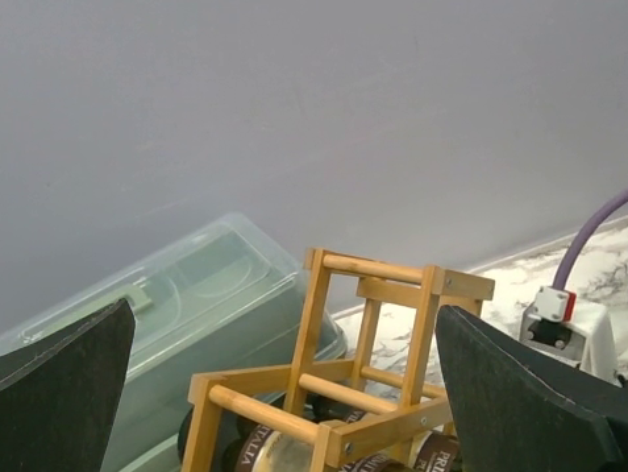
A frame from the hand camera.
does the spot at pixel column 364, row 166 exceed 40 in in distance from the camera
Yes or no?
No.
Please determine how far apart the spot at pixel column 20, row 3 and the spot at pixel column 229, row 226 are. In inches, please. A rough figure will do.
12 in.
The spot at pixel column 497, row 422 or the spot at pixel column 327, row 40, which one's closer?
The spot at pixel column 497, row 422.
What is the depth value of the spot at pixel column 229, row 226? In inches, please. A rough figure will do.
24 in.
I'm trying to figure out if the spot at pixel column 90, row 11 or the spot at pixel column 278, row 131 is closer to the camera. Which?
The spot at pixel column 90, row 11.
